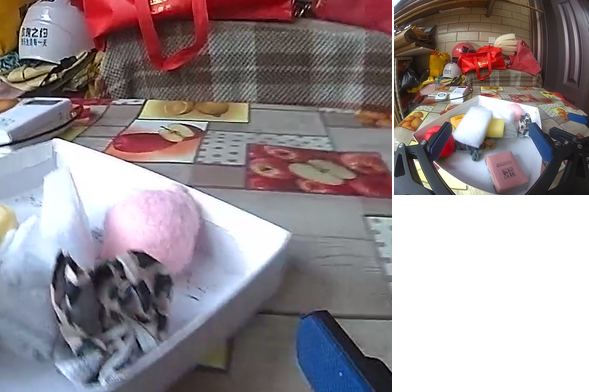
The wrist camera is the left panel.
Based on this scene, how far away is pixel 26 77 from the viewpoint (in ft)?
2.739

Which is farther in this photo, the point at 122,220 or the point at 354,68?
the point at 354,68

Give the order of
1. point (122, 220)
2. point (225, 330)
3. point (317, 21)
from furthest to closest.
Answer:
point (317, 21) → point (122, 220) → point (225, 330)

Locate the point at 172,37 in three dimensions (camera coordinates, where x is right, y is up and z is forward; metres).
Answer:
(-0.035, 0.281, 0.705)

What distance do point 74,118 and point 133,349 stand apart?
17.31 inches

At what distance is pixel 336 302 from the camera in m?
0.248

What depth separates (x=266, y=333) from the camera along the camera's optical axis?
22.5cm

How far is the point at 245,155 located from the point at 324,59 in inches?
13.57

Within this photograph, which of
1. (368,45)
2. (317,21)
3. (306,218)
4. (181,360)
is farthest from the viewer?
(317,21)

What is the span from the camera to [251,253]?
9.93 inches

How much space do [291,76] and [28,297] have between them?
2.071ft

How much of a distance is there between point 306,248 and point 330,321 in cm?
19.9

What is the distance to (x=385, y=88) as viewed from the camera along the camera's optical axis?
65.9cm

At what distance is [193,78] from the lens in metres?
0.742

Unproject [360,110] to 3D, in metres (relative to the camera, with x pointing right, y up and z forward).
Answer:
(0.274, 0.137, 0.641)

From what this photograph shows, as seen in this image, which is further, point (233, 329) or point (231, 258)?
point (231, 258)

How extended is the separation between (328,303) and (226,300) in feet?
0.294

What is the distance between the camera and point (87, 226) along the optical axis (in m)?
0.230

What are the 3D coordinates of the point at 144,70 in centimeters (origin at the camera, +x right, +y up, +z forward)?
(-9.1, 23.5, 75.2)

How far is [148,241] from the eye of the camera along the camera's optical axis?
233 millimetres

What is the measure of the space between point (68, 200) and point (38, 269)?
1.94 inches

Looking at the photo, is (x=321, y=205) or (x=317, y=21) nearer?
(x=321, y=205)

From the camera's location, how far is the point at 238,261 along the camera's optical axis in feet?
0.848
